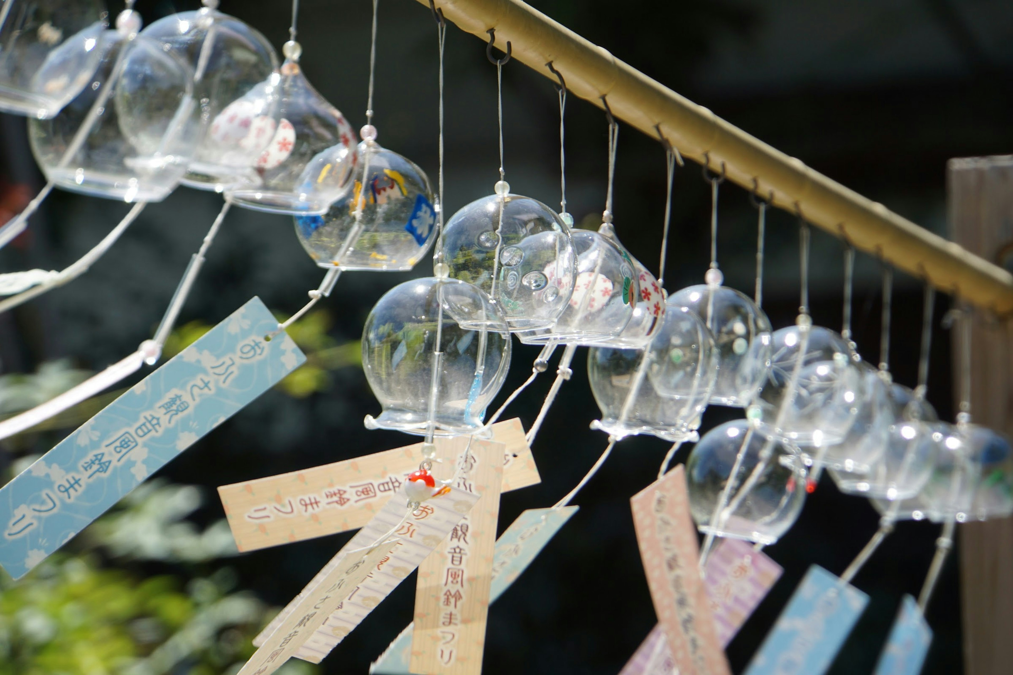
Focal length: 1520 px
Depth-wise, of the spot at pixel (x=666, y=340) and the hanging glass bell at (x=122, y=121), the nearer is the hanging glass bell at (x=122, y=121).
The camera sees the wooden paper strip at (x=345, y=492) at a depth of 81.7 centimetres.
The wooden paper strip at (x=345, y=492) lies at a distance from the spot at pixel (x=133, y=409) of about 12.6 centimetres.
